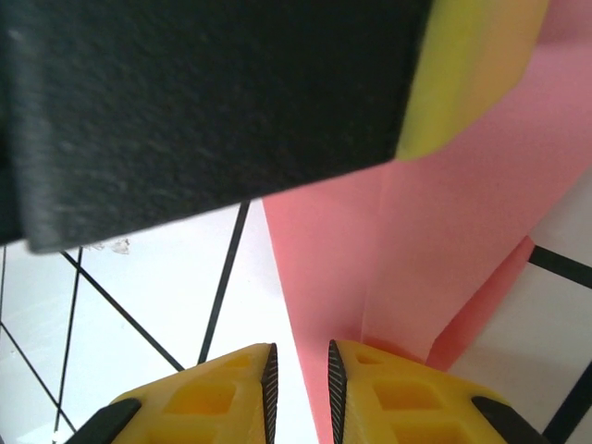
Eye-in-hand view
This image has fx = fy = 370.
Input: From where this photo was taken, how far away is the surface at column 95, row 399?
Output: 197 millimetres.
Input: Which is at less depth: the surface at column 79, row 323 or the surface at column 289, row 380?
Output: The surface at column 289, row 380.
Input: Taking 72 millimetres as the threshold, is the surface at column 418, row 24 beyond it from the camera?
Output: Nope.
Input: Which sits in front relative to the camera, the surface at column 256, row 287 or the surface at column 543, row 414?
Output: The surface at column 543, row 414.
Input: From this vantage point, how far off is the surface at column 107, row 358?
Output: 186 millimetres.
